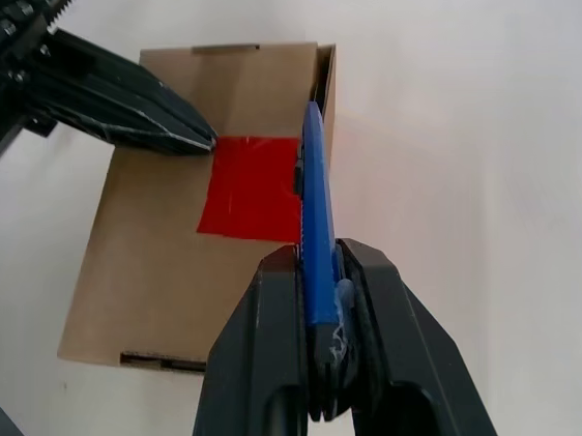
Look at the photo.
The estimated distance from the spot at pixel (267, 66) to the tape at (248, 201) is fifty-nine millimetres.
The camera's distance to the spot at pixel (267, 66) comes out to one hundred sixty-six millimetres.
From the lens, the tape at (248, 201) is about one hundred forty-six millimetres away.
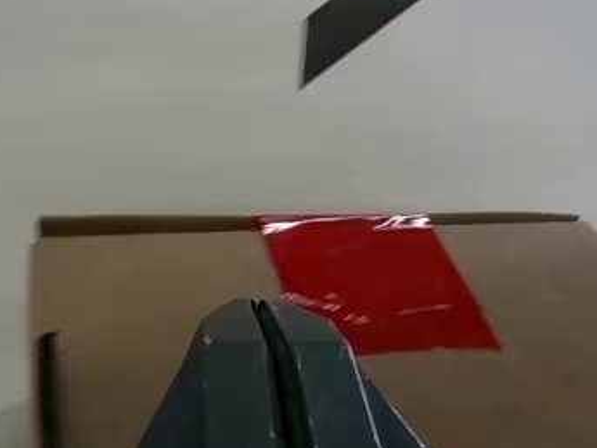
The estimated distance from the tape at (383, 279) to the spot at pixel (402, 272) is six millimetres.
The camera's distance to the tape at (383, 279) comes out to one hundred fifty-eight millimetres.
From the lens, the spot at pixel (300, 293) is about one hundred forty-seven millimetres away.
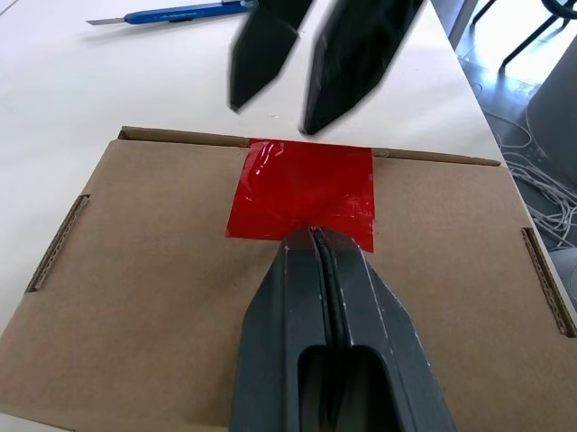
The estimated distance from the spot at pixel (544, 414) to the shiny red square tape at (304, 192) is eighty-three millimetres.
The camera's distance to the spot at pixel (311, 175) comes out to one hundred twenty millimetres.
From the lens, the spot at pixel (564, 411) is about seventy-six millimetres away.
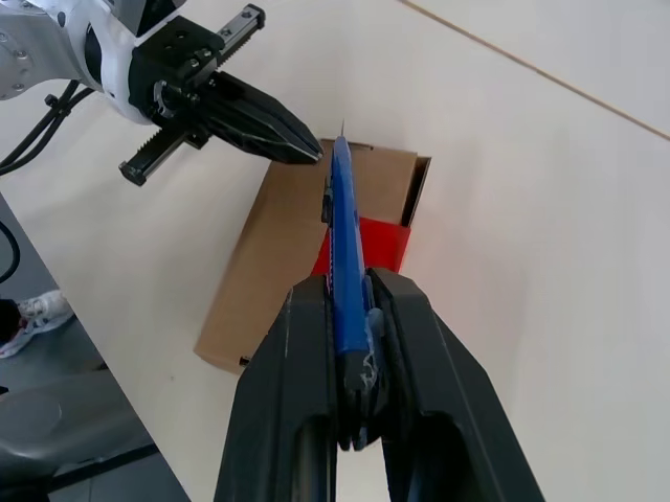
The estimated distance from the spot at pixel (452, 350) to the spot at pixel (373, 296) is twenty-one millimetres.
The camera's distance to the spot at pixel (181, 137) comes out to two hundred twenty-seven millimetres.
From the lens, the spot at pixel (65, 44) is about two hundred twenty-three millimetres away.
